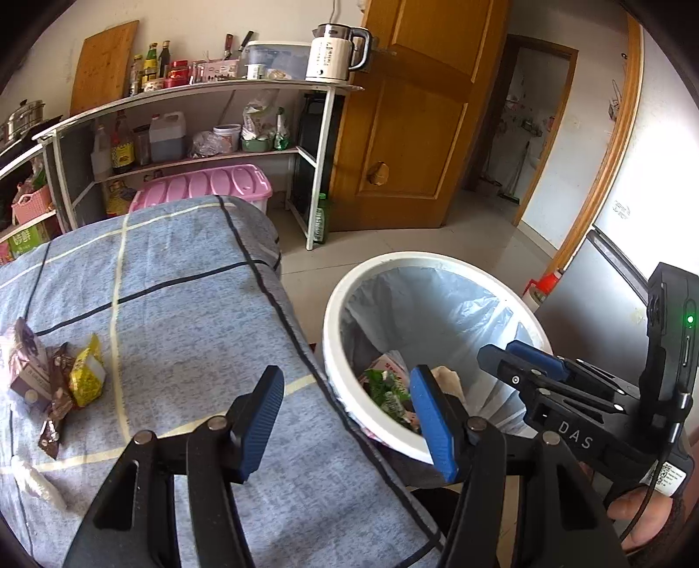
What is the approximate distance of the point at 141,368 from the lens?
16.5 cm

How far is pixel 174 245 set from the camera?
0.28 m

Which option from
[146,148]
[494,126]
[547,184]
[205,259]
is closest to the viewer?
[205,259]

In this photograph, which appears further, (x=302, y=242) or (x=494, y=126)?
(x=494, y=126)

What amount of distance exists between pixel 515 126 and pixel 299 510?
11.853 feet

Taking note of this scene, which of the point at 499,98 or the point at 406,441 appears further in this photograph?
the point at 499,98

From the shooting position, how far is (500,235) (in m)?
1.83

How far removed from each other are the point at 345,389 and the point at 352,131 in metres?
1.11

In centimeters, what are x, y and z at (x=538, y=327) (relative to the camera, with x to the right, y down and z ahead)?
(21.8, 2.9, 24.6)

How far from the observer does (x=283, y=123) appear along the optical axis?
37.51 inches

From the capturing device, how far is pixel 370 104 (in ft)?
2.94

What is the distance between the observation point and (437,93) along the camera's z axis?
0.92 m

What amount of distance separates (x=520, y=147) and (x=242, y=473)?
3816mm

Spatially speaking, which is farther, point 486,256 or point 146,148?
point 486,256

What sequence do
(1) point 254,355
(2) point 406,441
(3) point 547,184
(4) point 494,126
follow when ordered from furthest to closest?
(4) point 494,126
(3) point 547,184
(1) point 254,355
(2) point 406,441

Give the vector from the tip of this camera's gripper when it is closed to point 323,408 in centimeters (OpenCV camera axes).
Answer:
(-1.5, 4.1, 4.9)

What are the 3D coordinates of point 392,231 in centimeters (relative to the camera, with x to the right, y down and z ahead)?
(26.2, -38.3, 143.7)

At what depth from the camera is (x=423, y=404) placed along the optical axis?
0.320ft

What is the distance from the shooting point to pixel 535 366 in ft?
0.44

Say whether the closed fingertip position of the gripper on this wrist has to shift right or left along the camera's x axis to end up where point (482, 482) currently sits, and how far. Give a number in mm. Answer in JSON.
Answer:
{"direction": "right", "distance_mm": 35}

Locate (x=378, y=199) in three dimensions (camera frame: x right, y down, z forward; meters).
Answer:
(0.163, -0.507, 1.268)

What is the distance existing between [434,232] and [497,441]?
1.63 meters

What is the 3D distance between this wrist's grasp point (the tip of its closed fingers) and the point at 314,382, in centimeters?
7.3

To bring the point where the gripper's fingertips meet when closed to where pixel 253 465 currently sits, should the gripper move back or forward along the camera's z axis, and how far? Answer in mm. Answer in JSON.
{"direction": "back", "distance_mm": 61}

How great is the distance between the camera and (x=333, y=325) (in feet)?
0.72

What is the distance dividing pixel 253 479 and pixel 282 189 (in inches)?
54.70

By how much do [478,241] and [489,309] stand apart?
5.114ft
